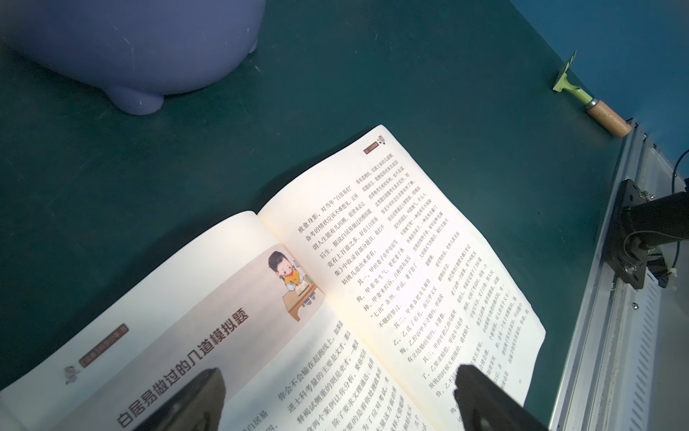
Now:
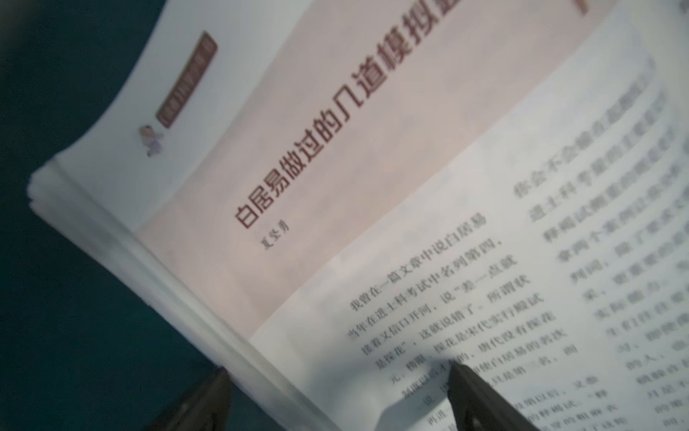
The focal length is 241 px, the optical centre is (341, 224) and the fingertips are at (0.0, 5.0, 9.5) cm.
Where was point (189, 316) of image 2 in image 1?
out of view
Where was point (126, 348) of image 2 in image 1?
out of view
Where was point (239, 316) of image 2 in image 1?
out of view
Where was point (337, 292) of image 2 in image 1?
out of view
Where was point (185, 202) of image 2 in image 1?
[84, 411]
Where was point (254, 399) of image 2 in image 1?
out of view
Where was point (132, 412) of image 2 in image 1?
out of view
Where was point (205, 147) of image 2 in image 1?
[108, 375]
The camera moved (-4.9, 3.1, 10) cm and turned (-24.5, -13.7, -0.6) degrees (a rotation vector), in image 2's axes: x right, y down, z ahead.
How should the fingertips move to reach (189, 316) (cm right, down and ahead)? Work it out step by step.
In image 1: out of view, so can't triangulate
Depth ≈ 9.1 cm
Right of the camera ≈ -5.7 cm
Down from the camera ≈ 3.2 cm
From the fingertips = (right, down, depth) − fingertips = (-5.7, 3.2, 9.1) − (0.0, 5.0, 9.5) = (-5.7, -1.8, -0.4) cm
Is that point where the fingertips would close? no
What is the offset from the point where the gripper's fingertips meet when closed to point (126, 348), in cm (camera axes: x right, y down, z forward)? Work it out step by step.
In image 1: out of view, so can't triangulate
Depth ≈ 9.2 cm
Right of the camera ≈ -8.2 cm
Down from the camera ≈ 4.5 cm
From the fingertips = (right, down, depth) − fingertips = (-8.2, 4.5, 9.2) − (0.0, 5.0, 9.5) = (-8.2, -0.5, -0.3) cm
Is that point where the fingertips would close? no
